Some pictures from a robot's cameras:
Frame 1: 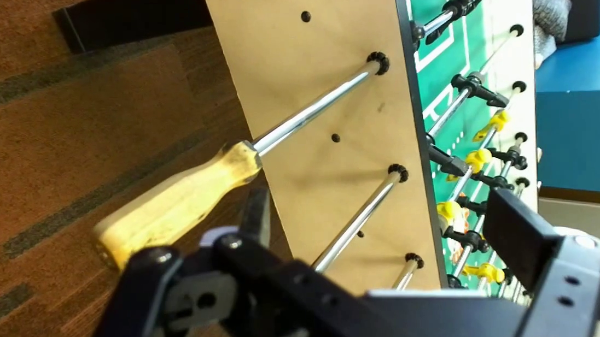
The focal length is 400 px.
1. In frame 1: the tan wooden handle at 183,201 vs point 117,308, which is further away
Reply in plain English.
The farther one is the tan wooden handle at 183,201.
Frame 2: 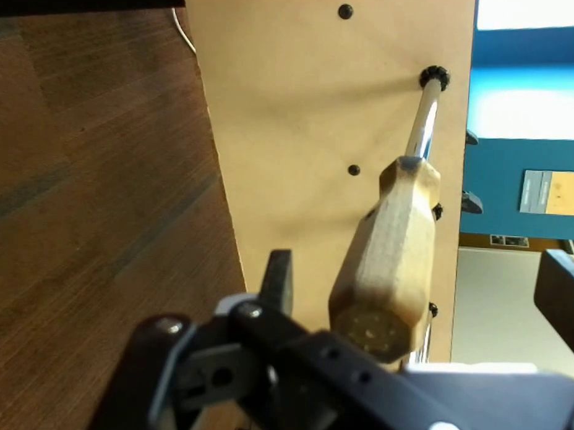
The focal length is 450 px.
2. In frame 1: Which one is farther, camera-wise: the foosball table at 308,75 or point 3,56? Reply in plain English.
Point 3,56.
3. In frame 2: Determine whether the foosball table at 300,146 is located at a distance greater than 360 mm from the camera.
yes
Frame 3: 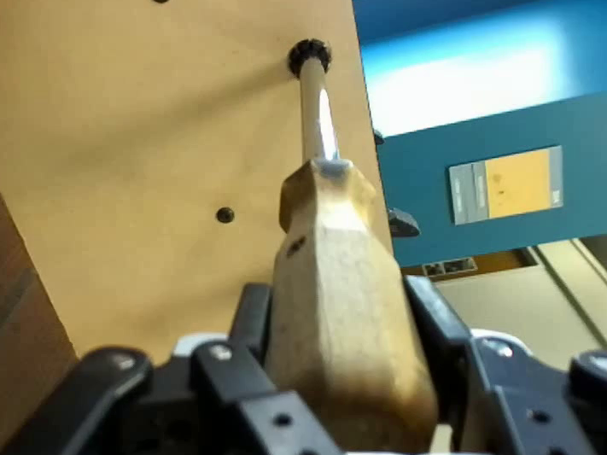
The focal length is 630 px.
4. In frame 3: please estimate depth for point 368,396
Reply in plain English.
Roughly 119 mm from the viewpoint.
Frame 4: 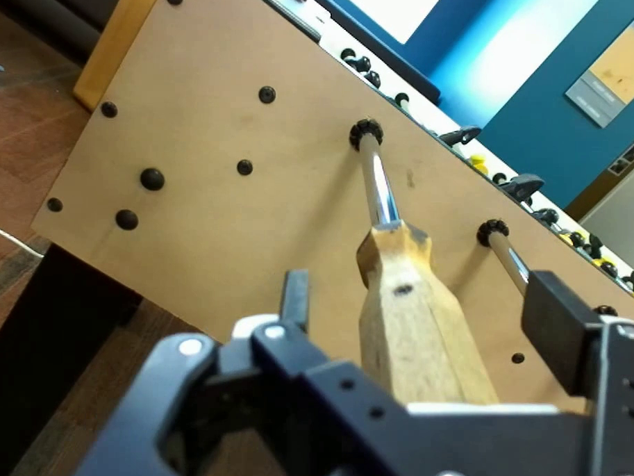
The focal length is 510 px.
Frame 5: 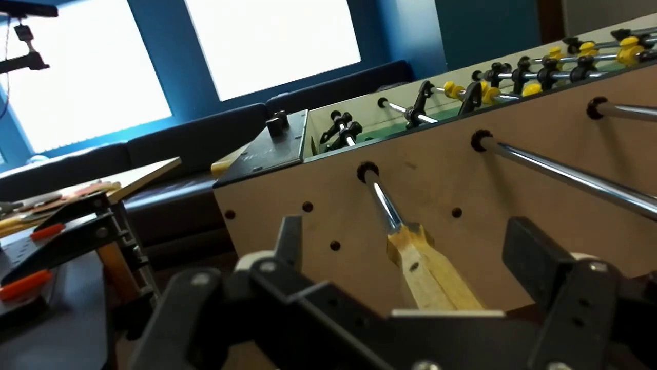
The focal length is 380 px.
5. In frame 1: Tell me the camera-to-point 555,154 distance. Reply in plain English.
The camera is 2301 mm from point 555,154.
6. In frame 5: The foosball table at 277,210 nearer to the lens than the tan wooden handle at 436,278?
no
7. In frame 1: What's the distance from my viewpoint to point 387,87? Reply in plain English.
Depth: 483 mm.
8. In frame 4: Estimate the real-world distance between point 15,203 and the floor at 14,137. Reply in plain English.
About 345 mm.
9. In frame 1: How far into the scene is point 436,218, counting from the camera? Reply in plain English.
Its depth is about 568 mm.
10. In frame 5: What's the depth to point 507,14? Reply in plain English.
The camera is 2493 mm from point 507,14.
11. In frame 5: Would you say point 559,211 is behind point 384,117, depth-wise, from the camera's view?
no
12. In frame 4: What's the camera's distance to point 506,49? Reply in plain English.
The depth is 2499 mm.
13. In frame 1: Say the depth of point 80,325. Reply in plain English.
Looks like 1118 mm.
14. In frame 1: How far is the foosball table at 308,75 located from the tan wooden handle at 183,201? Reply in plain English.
334 mm or so.
